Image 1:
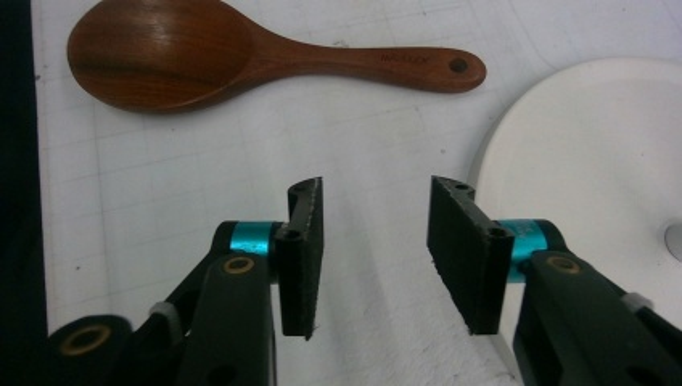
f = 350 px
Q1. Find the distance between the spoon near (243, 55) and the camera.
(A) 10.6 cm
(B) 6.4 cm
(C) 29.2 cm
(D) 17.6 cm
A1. D

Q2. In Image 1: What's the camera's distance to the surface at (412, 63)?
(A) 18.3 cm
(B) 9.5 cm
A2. A

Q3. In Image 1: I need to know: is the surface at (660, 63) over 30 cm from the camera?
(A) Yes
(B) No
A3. B

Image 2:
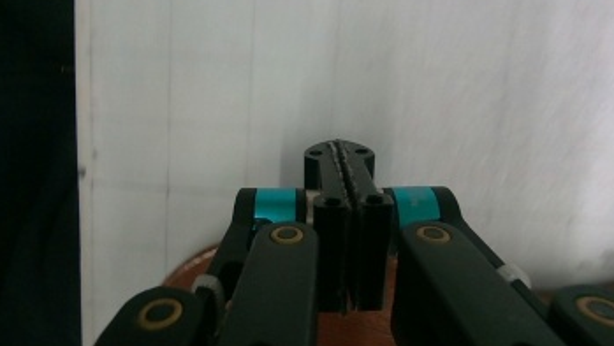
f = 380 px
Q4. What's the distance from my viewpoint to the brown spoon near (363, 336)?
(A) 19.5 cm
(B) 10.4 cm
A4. B

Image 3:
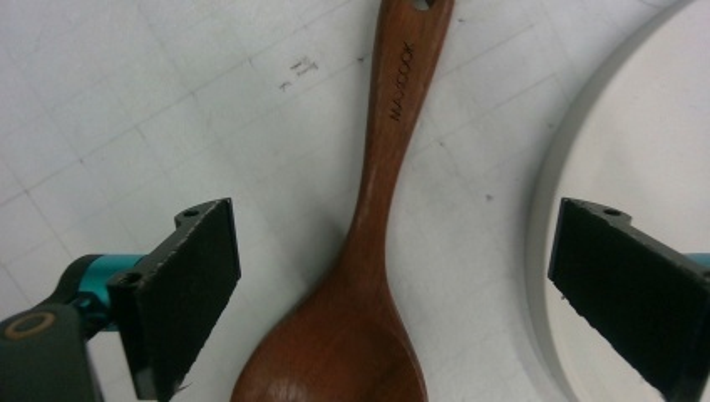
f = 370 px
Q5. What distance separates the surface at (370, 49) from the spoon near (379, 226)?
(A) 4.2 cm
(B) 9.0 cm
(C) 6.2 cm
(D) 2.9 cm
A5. C

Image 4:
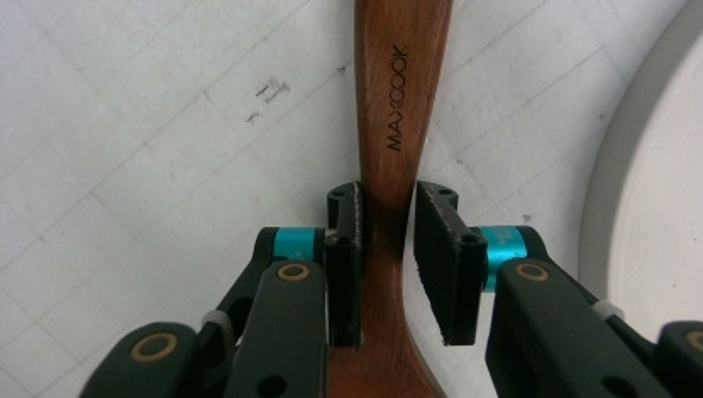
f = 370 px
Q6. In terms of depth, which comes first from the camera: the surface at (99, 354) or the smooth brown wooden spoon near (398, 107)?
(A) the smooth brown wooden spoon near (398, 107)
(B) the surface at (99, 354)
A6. A

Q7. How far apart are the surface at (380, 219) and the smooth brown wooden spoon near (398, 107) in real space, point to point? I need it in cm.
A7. 2.7 cm

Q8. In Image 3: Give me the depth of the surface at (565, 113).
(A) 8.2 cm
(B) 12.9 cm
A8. B

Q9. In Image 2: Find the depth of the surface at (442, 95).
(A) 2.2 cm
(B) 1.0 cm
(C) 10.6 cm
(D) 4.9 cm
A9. C

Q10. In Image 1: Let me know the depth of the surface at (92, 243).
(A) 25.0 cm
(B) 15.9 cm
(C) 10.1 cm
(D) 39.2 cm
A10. B

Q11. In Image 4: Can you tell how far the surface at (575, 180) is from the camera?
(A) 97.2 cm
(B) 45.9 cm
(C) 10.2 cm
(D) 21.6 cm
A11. C

